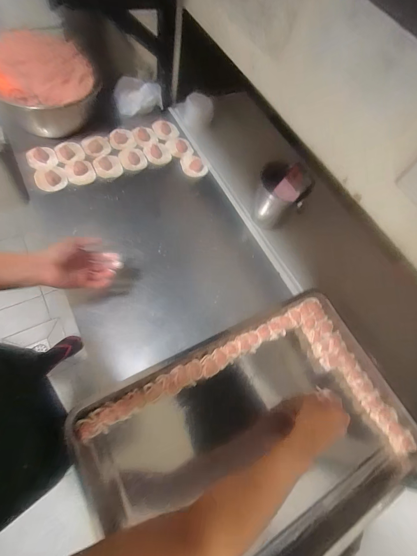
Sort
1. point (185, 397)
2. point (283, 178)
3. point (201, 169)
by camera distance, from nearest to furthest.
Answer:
point (283, 178)
point (201, 169)
point (185, 397)

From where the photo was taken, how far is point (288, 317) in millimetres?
633

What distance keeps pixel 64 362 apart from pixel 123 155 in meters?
0.98

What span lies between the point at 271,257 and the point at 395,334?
0.45m

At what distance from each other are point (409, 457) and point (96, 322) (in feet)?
2.23

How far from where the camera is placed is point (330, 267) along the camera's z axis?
2.787 feet

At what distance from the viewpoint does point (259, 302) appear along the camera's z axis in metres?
0.65

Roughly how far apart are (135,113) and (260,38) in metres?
0.46

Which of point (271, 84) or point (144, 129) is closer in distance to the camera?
point (271, 84)

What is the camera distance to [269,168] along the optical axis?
0.73 m

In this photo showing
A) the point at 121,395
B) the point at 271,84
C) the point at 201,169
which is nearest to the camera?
the point at 121,395

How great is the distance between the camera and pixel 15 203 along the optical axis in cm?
147.5

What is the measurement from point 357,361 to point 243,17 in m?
0.75

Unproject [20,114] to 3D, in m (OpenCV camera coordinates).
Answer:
(-0.481, -0.418, 0.722)

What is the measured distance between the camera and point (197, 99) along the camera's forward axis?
0.91 metres

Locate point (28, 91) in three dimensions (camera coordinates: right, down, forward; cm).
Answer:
(-45.5, -47.2, 71.4)

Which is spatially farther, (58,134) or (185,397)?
(185,397)

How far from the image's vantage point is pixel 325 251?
0.84m

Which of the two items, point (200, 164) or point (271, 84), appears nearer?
point (271, 84)

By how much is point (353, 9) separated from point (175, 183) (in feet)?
1.66

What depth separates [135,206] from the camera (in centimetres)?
75.6

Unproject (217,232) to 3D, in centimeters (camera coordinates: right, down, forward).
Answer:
(2.3, -12.1, 74.7)

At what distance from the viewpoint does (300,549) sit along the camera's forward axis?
0.45 metres
